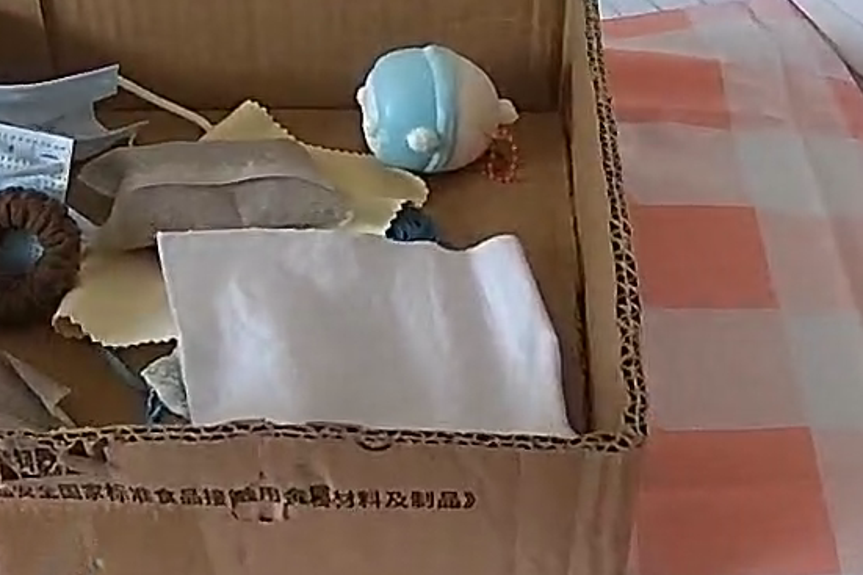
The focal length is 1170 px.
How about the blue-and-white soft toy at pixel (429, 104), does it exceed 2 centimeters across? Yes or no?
Yes.
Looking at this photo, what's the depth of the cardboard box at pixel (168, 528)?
About 25.9 centimeters.
